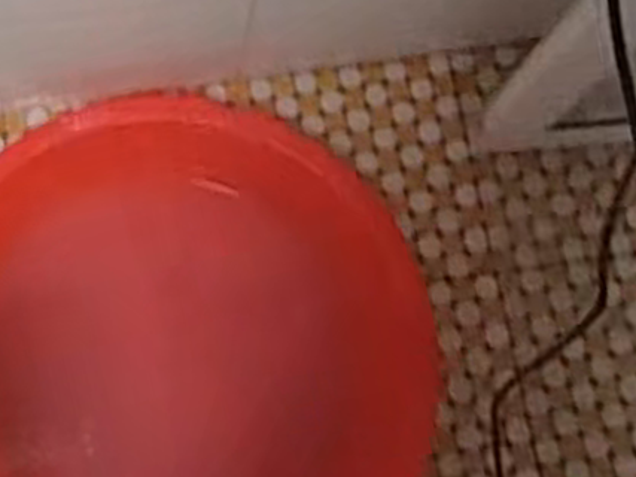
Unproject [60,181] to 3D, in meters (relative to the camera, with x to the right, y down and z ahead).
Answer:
(-0.302, -0.066, 1.320)

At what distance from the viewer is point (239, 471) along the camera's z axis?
1406 millimetres

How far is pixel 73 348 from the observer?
1.348 meters

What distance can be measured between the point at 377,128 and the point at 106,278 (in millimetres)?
409

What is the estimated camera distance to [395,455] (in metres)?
1.418

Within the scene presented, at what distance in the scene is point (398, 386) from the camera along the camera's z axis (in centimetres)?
141.5

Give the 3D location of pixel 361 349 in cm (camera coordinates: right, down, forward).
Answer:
(4.5, 13.0, 141.1)

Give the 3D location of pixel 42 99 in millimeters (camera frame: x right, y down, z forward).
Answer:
(-363, -183, 1478)

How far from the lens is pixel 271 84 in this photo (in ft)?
5.038

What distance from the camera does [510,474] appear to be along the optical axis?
4.778 ft

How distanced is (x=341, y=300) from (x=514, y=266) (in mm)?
234

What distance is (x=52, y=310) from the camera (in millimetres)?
1335

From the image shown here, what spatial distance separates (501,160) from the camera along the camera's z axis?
59.89 inches

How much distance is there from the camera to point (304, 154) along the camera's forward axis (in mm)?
1385

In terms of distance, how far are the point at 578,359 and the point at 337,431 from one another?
0.993ft
